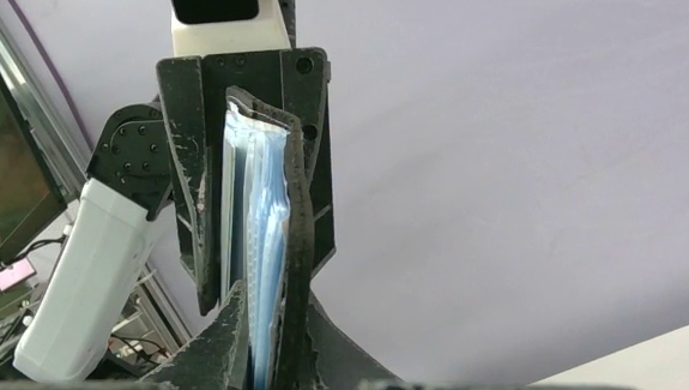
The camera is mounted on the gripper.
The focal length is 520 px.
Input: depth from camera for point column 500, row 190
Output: Approximately 67.0cm.
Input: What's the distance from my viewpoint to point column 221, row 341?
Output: Approximately 9.3cm.
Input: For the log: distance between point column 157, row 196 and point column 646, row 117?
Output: Approximately 56.5cm.
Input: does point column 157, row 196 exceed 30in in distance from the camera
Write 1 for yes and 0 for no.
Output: 0
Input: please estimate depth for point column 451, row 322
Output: Approximately 70.9cm.
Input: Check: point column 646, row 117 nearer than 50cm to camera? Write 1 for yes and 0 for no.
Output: 0
